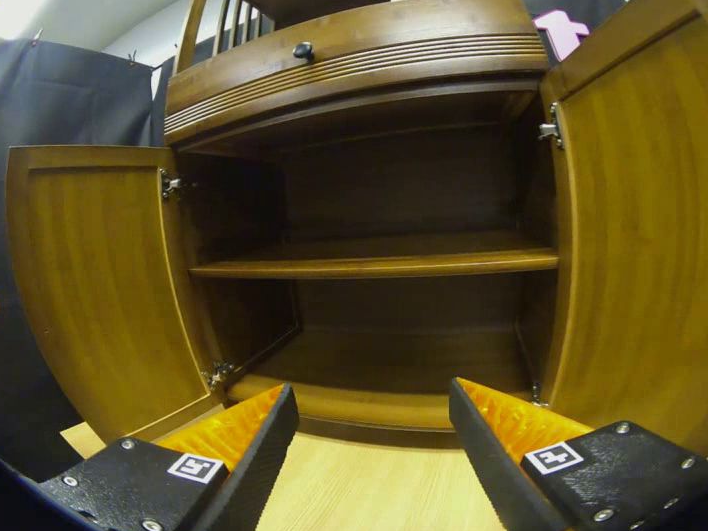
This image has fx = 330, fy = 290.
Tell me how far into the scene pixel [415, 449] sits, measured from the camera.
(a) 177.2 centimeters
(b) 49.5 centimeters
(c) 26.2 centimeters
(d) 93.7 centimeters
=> b
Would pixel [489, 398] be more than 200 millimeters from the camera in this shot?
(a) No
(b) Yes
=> a
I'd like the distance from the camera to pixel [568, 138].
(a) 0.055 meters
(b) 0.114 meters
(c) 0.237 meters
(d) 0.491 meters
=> c
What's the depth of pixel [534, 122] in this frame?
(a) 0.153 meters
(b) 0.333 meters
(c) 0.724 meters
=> b
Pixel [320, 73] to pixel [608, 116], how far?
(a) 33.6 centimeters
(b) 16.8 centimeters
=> a
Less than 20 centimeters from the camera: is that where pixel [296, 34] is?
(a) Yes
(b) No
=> b
